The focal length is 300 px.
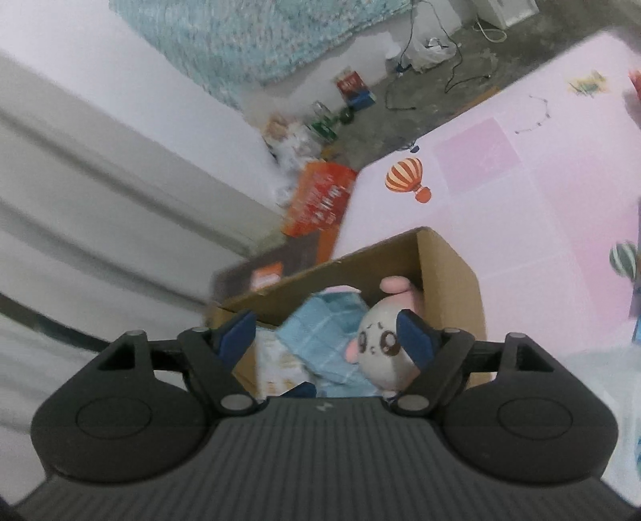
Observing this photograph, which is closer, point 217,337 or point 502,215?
point 217,337

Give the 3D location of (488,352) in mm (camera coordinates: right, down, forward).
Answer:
(51, 28, 81)

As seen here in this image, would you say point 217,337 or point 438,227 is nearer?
point 217,337

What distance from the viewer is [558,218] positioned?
0.228 m

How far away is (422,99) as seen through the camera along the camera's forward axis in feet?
3.989

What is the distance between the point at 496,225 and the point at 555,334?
0.132m

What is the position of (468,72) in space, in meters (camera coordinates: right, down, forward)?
(0.663, -0.889, 1.071)

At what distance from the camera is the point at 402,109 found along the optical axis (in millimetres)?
1287

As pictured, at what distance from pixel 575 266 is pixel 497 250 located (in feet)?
0.280

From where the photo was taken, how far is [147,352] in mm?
71

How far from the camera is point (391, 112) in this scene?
1340mm

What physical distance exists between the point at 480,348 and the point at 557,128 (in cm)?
33.7

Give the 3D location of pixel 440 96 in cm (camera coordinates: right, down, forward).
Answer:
(52.0, -75.5, 113.7)

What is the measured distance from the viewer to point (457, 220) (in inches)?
12.37

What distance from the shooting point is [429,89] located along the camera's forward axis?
1.203 meters

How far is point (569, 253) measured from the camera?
8.25 inches

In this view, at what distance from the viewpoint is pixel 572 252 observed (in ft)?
0.680

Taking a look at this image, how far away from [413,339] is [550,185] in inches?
10.68

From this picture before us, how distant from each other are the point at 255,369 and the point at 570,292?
1.201 feet

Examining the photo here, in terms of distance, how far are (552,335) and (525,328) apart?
27mm
